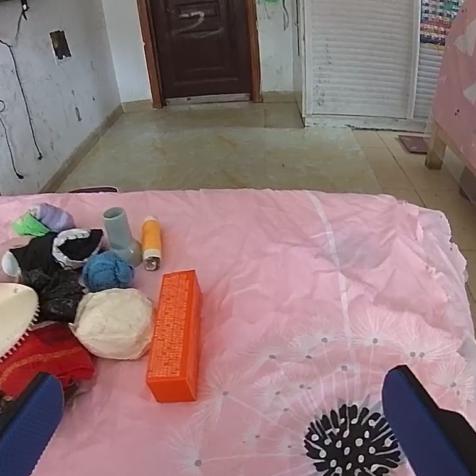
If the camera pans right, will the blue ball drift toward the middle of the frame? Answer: no
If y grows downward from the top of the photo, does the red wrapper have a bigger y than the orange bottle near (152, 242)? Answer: yes
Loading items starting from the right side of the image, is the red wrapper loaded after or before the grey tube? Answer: after
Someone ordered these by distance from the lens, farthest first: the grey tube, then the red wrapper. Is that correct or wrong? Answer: correct
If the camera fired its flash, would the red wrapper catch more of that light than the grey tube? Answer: yes
